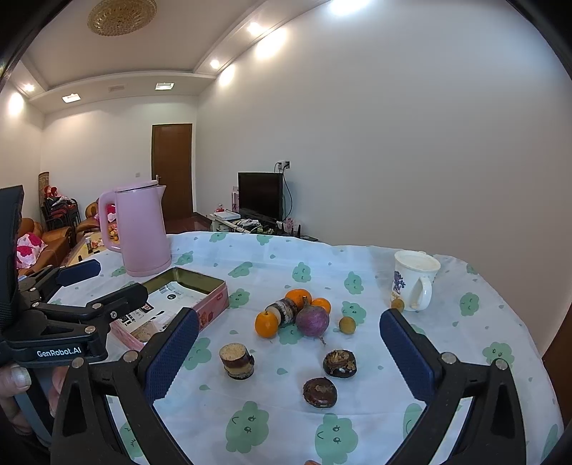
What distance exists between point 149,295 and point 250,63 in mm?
3037

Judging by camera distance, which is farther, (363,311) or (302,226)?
(302,226)

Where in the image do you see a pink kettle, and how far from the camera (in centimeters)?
(141, 229), 44.2 centimeters

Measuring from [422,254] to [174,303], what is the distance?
0.51 meters

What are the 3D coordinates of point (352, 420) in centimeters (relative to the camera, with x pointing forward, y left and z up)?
(17.8, -7.0, -19.2)

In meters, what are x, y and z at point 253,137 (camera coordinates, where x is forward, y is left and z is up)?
(2.304, 0.400, 1.240)

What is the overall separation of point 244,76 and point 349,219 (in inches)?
93.92

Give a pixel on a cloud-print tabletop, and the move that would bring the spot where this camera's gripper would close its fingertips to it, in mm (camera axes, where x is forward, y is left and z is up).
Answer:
(272, 265), offset (400, 40, -11)

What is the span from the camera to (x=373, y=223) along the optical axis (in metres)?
1.42

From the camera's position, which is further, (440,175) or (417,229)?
(417,229)

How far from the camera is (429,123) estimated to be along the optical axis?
0.95 meters

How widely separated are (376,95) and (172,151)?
397.6 centimetres

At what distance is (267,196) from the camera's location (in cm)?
206.4

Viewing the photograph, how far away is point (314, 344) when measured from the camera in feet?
0.99

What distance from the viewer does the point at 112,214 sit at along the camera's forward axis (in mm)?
2611

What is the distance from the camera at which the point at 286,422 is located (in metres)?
0.18

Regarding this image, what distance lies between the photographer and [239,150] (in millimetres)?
2583

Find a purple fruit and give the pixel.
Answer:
(312, 321)

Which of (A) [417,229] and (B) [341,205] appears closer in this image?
(A) [417,229]

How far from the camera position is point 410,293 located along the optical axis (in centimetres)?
35.9
